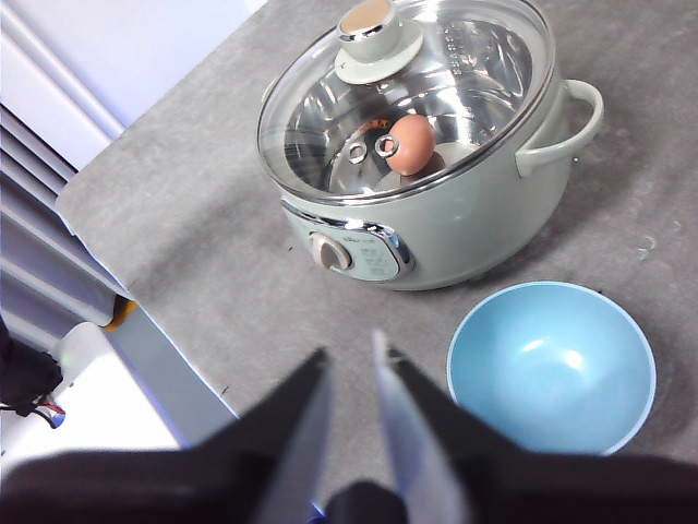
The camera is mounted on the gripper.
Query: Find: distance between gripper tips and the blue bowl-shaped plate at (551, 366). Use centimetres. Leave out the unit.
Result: 25.7
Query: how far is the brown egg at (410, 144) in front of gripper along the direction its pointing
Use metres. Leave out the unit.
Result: 0.305
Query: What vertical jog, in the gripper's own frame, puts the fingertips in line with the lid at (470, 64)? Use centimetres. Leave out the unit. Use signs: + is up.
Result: +7.6
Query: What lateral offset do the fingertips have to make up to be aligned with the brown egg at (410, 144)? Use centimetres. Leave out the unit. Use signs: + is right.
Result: +4.5
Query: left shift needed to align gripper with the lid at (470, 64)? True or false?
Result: false
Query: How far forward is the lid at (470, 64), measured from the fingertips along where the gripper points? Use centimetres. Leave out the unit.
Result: 35.4
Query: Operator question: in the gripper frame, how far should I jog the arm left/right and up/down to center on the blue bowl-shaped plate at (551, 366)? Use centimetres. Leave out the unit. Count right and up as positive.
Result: (+13.6, -12.2)
